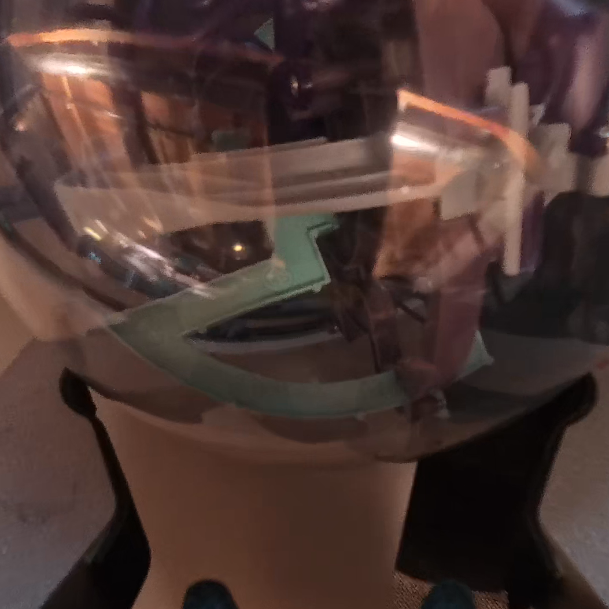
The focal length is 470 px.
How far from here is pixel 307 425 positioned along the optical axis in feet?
0.260

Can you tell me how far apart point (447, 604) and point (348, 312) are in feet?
0.132

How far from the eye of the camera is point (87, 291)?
0.244 ft

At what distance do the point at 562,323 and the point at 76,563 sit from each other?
0.262 feet

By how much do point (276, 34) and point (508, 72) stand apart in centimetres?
2.9

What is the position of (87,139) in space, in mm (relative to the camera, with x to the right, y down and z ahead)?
(-29, -22, 67)

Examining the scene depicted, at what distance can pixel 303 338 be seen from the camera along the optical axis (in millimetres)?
70

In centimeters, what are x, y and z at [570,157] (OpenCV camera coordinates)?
(3.6, -1.9, 6.2)

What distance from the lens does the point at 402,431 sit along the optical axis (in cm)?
8.1

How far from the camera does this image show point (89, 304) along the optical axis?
0.247 feet

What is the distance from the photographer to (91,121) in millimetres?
66

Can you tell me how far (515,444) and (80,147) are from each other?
0.618 feet

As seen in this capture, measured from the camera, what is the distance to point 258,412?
0.079m

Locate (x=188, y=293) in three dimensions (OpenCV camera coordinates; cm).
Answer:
(-1.7, -0.1, 6.9)

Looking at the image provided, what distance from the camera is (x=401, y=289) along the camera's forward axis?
66 mm

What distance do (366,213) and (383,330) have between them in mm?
18

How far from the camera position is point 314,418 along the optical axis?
7.8cm
